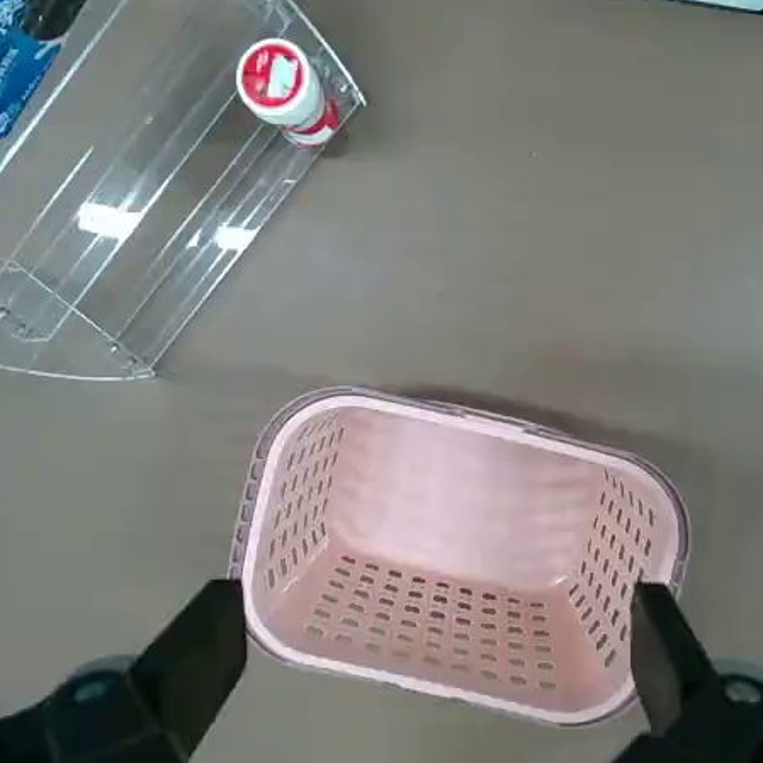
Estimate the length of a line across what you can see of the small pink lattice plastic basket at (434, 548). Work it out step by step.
True span ≈ 19.2 cm
Edge pixels: (427, 692), (490, 416)
Apparent span = √((490 - 427)² + (692 - 416)²) = 283 px
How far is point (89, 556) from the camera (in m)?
0.62
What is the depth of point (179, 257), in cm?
59.2
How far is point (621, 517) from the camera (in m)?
0.53
